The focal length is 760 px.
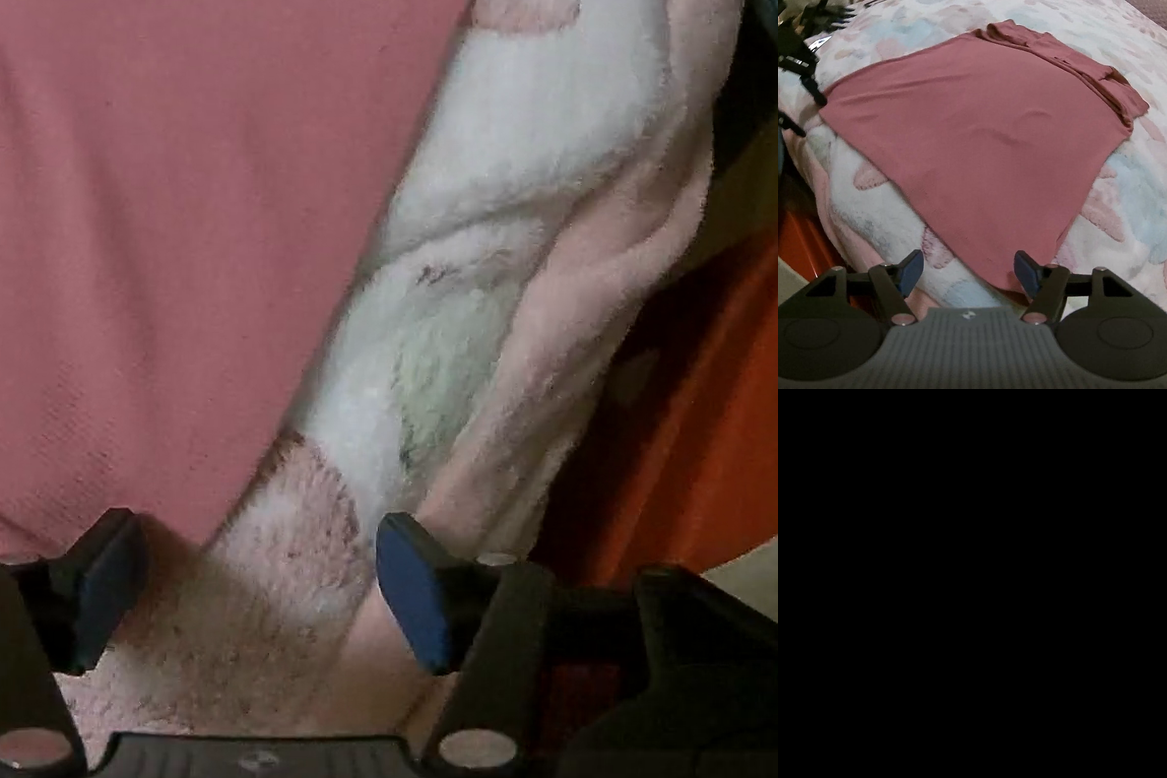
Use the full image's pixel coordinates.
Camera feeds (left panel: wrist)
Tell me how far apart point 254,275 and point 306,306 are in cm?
1.4

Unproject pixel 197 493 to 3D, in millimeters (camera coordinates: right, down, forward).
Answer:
(-39, 22, 152)

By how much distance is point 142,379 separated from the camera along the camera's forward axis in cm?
15.5

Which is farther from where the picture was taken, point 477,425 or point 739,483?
point 739,483

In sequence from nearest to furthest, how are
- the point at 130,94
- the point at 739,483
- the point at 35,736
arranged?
the point at 35,736
the point at 130,94
the point at 739,483

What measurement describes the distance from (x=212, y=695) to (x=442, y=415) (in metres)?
0.080

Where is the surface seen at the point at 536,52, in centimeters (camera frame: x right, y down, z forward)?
(4.2, -8.7, 18.4)

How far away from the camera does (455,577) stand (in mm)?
108

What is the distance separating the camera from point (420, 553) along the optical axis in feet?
0.392

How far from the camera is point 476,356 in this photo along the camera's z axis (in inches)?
6.92

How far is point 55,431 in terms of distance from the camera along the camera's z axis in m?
0.150

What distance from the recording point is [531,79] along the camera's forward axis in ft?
0.597

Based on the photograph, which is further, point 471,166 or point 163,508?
point 471,166

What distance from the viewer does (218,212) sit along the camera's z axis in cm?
16.6

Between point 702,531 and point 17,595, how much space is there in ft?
0.660

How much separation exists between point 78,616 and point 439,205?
4.81 inches

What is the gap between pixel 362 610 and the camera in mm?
160
